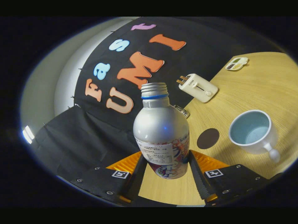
From the lens, the bottle at (161, 134) is about 4 inches away.
